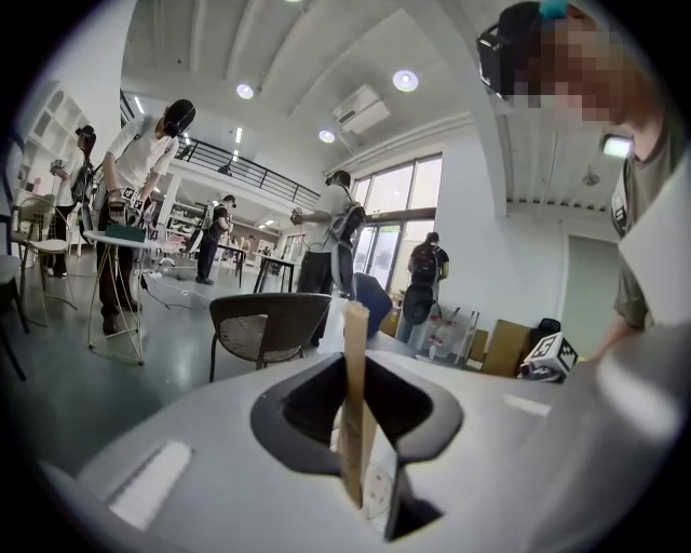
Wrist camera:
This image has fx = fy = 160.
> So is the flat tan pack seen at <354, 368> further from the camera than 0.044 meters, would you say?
Yes.
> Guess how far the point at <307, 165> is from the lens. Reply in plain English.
Close to 5.05 meters.
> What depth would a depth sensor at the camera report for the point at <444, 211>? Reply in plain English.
I'd say 2.79 meters.
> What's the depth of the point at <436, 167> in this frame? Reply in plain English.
Depth: 3.23 meters.
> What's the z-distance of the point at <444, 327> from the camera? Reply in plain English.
It's about 2.10 meters away.
